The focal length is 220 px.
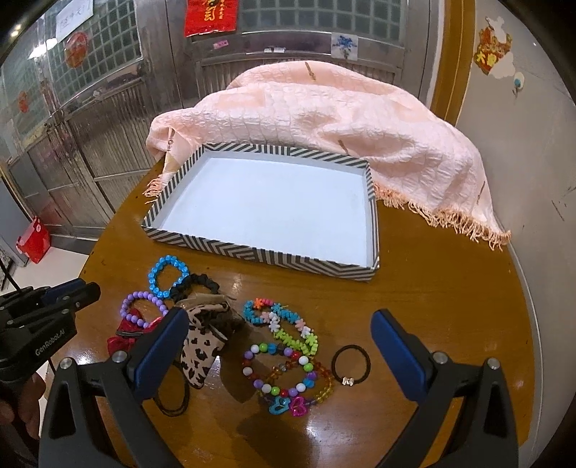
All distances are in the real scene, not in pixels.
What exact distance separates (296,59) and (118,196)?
3.751 ft

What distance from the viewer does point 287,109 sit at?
0.35 meters

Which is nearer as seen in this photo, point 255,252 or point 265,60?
point 255,252

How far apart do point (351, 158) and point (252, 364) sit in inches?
14.14

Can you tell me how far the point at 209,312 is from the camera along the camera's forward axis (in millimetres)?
158

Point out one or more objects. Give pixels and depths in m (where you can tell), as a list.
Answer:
- black hair tie (351, 364)
- striped tray (252, 252): 0.261 m
- pink fringed cloth (324, 119): 0.373 m

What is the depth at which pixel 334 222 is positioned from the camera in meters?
0.32

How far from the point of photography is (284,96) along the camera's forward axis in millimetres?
410

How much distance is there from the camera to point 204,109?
1.163 ft

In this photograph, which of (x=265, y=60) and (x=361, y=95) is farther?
(x=265, y=60)

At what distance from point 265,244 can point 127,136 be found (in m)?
0.89

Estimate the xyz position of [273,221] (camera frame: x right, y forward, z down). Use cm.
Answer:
(-0.8, 32.2, -3.6)

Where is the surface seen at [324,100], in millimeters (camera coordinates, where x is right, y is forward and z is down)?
(100, 402, -319)

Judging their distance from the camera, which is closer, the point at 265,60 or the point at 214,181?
the point at 214,181

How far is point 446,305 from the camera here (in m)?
0.23

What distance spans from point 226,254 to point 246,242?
1.40 inches

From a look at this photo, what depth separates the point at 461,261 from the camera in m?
0.28

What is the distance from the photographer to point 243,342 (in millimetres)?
222
